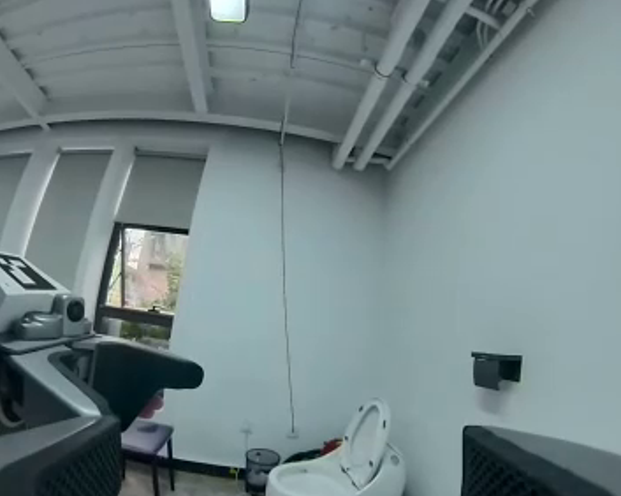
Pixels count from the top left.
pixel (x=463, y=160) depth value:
1.41 m.
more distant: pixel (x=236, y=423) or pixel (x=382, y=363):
Pixel (x=382, y=363).
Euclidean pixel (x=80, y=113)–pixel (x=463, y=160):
2.97 m.
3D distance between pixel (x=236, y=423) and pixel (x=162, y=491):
0.66 m.
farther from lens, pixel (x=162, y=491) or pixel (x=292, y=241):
Pixel (x=292, y=241).
